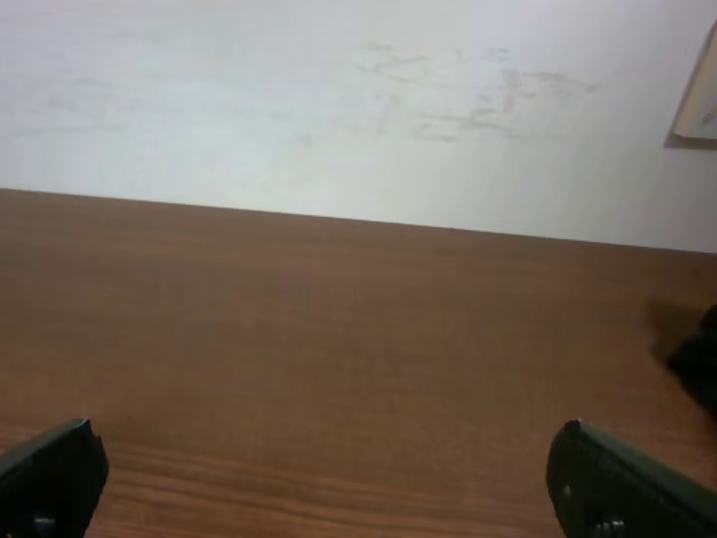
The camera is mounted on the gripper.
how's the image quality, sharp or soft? a bit soft and grainy
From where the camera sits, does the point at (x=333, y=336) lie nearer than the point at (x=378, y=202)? Yep.
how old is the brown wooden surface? Can't tell the age of the wooden surface from a photo.
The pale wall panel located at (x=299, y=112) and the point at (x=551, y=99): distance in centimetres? Approx. 28.1cm.
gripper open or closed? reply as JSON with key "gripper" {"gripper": "open"}
